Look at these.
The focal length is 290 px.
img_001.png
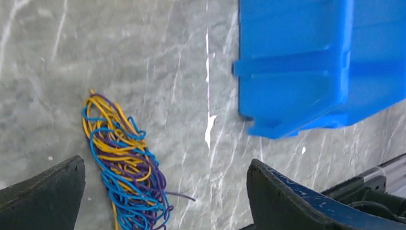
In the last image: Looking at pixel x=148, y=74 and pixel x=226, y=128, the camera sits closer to pixel x=148, y=74.
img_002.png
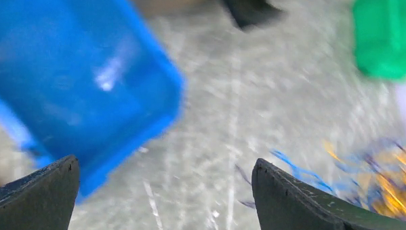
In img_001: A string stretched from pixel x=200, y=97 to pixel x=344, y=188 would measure 35.1 centimetres.
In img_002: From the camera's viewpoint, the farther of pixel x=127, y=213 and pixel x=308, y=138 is pixel x=308, y=138.
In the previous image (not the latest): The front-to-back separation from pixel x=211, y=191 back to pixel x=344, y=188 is 19.9 centimetres.
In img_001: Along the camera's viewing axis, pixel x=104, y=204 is 22.5 centimetres out.
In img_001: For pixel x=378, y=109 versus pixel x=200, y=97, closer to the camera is pixel x=200, y=97.
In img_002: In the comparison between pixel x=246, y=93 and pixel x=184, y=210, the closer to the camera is pixel x=184, y=210.
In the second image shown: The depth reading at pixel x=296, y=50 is 53.9 centimetres.
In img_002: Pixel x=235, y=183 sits 44.3 centimetres from the camera.
